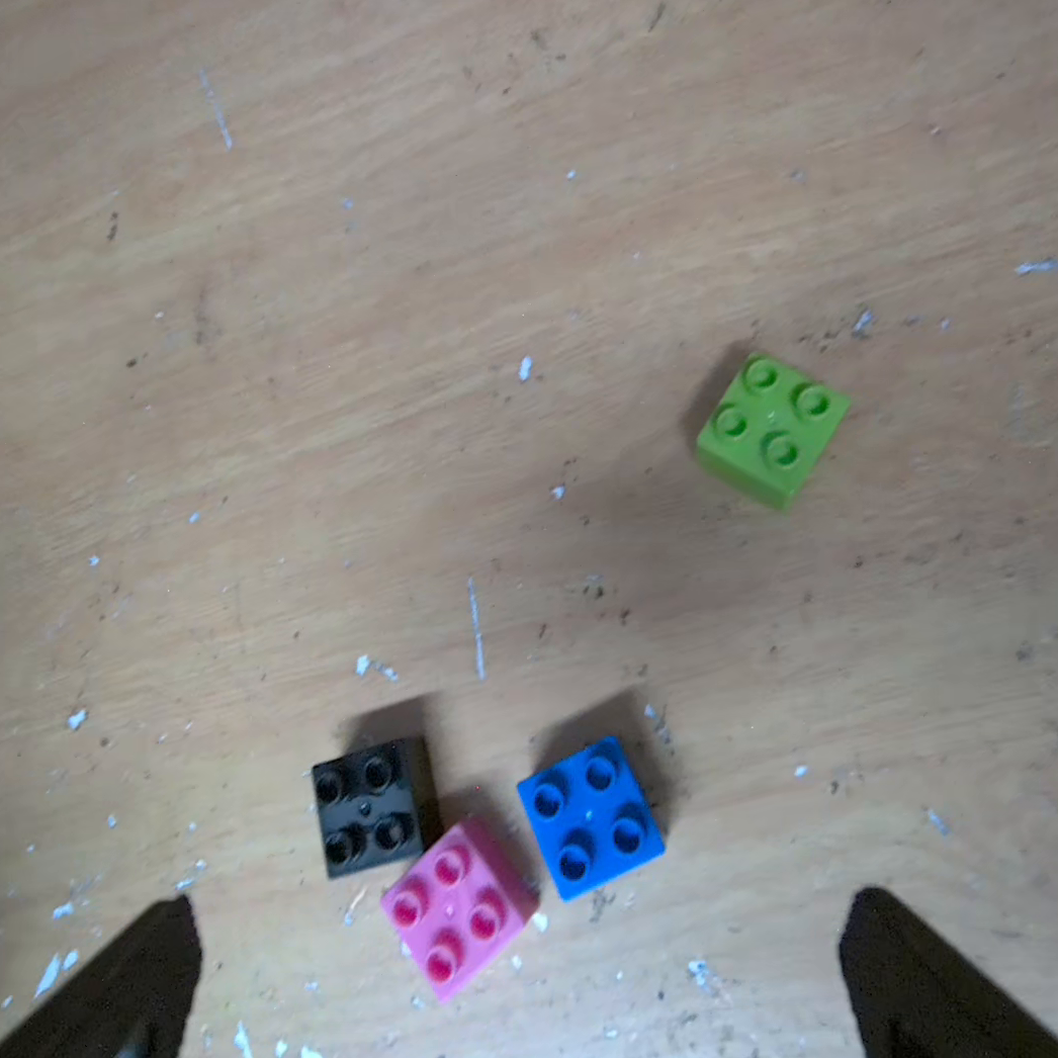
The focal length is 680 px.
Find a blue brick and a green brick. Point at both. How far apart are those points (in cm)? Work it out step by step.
Blue brick: at (588, 813), depth: about 18.7 cm
Green brick: at (777, 417), depth: about 19.8 cm
Gap in the image plane: about 11.8 cm
Depth gap = 19.8 - 18.7 = 1.1 cm
Distance = sqrt(gap in the image plane^2 + depth gap^2) = sqrt(11.8^2 + 1.1^2) = 11.9 cm
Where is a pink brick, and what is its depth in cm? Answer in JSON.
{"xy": [460, 906], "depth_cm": 19.0}
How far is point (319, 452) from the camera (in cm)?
25.6
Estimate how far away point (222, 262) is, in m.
0.290
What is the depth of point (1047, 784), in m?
0.179
